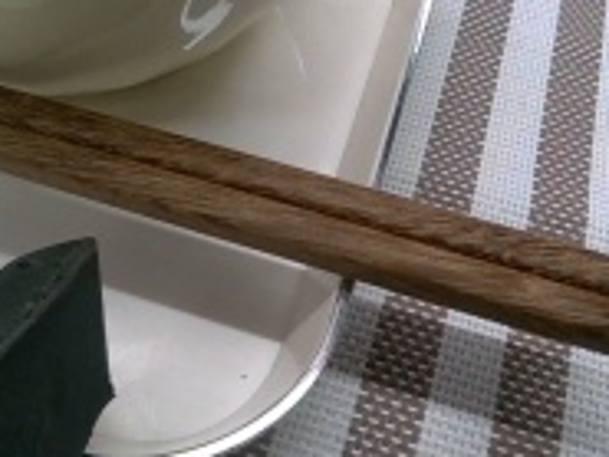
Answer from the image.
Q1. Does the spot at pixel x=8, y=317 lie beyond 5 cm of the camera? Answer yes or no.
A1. Yes.

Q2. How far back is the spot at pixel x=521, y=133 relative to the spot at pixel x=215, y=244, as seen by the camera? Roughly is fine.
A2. 2 cm.

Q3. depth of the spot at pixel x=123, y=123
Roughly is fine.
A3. 11 cm.

